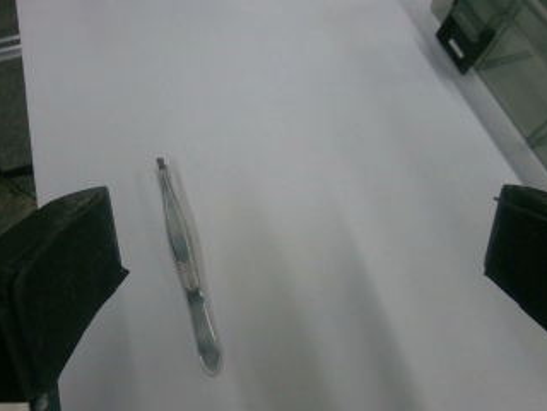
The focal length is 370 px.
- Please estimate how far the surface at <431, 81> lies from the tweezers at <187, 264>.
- The actual distance between the surface at <431, 81> and the tweezers at <187, 264> is close to 14.9 cm.
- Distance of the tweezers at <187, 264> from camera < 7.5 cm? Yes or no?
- No.
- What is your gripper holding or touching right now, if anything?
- Your gripper doesn't appear to be holding or touching anything.
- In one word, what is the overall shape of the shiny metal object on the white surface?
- Elongated
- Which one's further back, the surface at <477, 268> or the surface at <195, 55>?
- Out of the surface at <477, 268> and the surface at <195, 55>, the one further from the camera is the surface at <195, 55>.
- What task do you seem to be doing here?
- You seem to be getting ready to pick up a pair of tweezers.
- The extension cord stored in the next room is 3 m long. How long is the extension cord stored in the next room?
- 3 m
